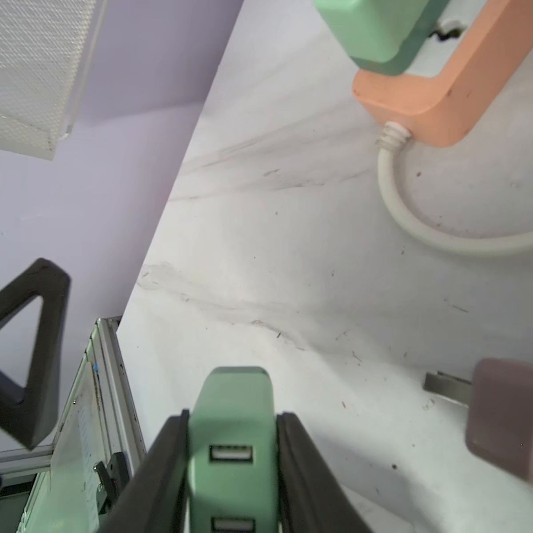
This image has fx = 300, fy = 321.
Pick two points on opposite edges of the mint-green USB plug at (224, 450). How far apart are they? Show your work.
Real size ≈ 2.5 cm
Edges: (188, 451), (277, 449)
Size in pixels = √((277 − 188)² + (451 − 449)²) = 89 px
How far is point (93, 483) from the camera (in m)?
0.387
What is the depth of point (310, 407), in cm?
17.0
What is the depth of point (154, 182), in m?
0.442
